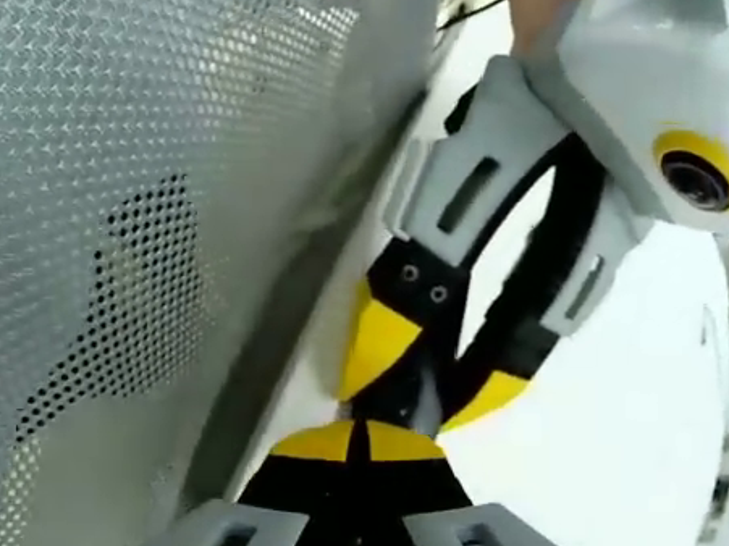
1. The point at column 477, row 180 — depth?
Approximately 9.3 cm
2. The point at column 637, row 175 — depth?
Approximately 7.3 cm
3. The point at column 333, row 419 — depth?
Approximately 13.4 cm
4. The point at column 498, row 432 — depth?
Approximately 16.5 cm
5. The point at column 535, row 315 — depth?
Approximately 11.3 cm
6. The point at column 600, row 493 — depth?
Approximately 19.2 cm
